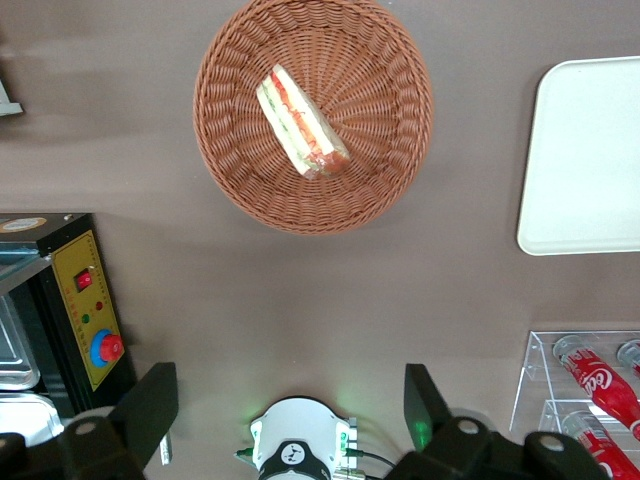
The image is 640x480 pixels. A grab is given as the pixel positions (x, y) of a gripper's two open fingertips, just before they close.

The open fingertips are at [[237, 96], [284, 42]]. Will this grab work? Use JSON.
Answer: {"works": false, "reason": "misses"}

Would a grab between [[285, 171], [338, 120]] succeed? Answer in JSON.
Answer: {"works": true}

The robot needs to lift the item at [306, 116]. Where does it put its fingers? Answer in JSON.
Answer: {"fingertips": [[280, 153], [327, 117]]}

